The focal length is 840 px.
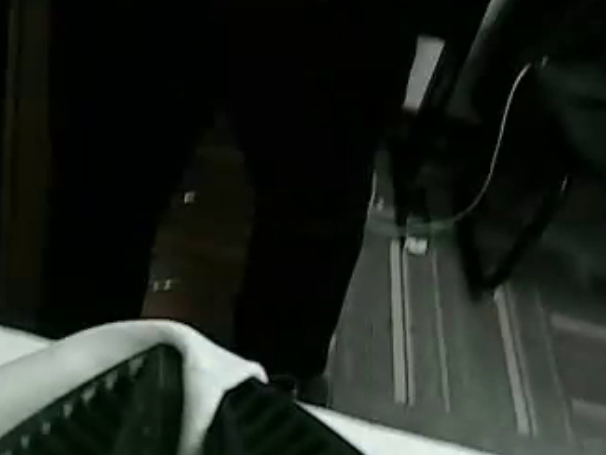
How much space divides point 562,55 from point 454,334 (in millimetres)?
643

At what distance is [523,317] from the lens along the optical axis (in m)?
1.612

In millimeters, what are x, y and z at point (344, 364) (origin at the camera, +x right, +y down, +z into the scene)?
(67, 226, 1409)

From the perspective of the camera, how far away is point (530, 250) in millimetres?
1777

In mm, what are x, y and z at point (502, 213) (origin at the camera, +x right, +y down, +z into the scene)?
(413, -29, 1834)

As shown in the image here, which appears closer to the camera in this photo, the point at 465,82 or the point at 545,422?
the point at 545,422

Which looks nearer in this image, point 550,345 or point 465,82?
point 550,345

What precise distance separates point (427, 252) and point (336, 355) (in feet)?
1.229

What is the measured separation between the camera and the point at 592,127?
160.7 centimetres

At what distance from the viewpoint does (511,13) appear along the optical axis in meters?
1.853

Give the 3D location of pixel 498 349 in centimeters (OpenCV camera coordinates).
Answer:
(33.8, 21.4, 152.8)

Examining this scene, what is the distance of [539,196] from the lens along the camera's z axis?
5.909 feet

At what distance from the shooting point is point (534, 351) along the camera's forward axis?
154.5 centimetres

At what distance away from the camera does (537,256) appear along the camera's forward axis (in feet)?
5.789

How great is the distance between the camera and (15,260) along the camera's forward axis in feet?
4.715

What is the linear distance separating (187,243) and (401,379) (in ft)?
1.381

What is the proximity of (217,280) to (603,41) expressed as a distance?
93.2 cm

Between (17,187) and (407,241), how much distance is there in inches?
30.19

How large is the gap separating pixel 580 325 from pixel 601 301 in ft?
0.335

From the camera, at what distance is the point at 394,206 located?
1.793 metres
